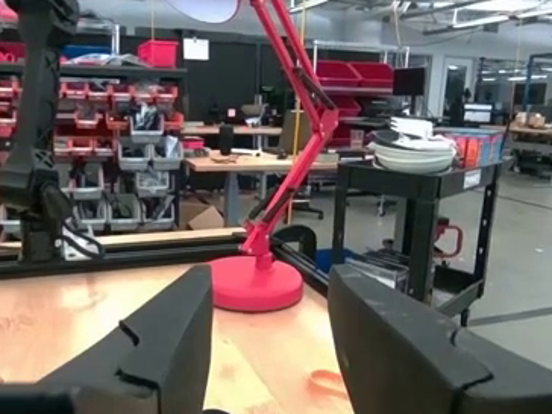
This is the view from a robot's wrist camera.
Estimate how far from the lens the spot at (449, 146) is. ~78.4 in
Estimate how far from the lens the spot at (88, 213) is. ~87.2 in
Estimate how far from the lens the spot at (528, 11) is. ~226.2 in
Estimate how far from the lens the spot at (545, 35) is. ~234.4 in
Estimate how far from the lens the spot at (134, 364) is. ~2.4 in
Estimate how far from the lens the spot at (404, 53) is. ~226.2 in
